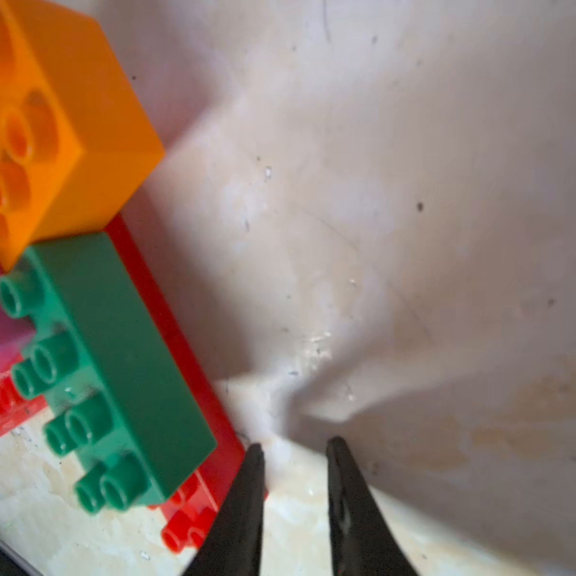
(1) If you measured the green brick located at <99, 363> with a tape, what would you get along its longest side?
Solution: That's around 6.3 centimeters.
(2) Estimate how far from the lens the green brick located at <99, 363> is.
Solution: 7.5 centimeters.
